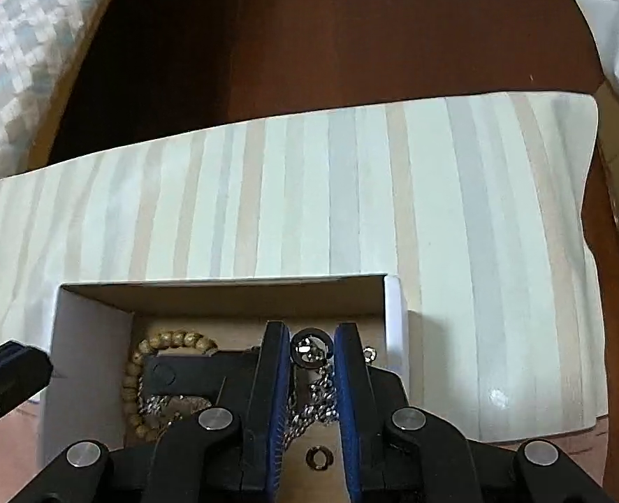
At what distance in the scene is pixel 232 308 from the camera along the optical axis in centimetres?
22.1

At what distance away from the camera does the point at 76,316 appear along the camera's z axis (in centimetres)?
21.3

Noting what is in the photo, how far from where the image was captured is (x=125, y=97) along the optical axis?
3.299 feet

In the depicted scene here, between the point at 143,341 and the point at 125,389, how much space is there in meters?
0.034

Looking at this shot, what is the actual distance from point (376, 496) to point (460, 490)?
15 millimetres

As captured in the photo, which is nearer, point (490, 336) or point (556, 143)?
point (490, 336)

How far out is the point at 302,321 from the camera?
22.7 cm

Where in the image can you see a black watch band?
(192,373)

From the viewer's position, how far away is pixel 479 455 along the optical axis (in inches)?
2.81

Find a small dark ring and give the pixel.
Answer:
[312,345]

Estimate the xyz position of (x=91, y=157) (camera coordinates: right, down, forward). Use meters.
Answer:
(-0.188, -0.079, 0.331)

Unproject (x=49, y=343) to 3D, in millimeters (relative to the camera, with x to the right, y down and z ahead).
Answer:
(-135, 50, 193)

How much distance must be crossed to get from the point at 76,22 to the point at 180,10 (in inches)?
27.05

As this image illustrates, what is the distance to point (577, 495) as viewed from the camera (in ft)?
0.172

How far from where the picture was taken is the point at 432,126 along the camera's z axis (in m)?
0.250

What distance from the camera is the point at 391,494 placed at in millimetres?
67

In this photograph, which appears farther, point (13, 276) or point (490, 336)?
point (13, 276)

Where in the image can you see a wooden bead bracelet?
(131, 381)

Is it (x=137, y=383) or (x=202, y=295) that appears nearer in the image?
(x=202, y=295)

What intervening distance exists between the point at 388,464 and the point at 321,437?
5.91 inches
